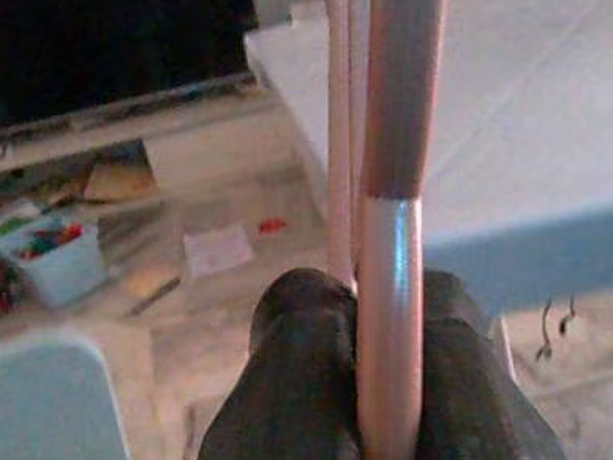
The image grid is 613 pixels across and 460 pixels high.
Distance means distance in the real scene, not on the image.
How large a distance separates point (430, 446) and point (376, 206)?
0.081 ft

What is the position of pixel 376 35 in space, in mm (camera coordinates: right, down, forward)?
(7, -19, 65)

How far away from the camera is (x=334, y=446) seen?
0.059m

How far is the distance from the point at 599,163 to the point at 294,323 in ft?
0.824

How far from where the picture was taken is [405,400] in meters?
0.061

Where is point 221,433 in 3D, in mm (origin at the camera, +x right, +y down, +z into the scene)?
(-9, 21, 64)

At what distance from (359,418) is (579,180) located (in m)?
0.238

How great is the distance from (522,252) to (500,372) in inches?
7.59

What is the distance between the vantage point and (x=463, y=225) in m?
0.249

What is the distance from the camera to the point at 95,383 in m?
0.444

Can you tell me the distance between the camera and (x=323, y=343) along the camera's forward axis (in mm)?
70

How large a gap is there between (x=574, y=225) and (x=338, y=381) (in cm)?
20.9

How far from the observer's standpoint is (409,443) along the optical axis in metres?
0.061

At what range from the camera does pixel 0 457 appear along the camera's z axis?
1.389 feet

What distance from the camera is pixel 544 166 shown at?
0.953 feet

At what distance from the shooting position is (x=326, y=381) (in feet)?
0.214

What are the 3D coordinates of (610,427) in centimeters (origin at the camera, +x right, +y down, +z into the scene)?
(52.9, 34.4, 108.7)
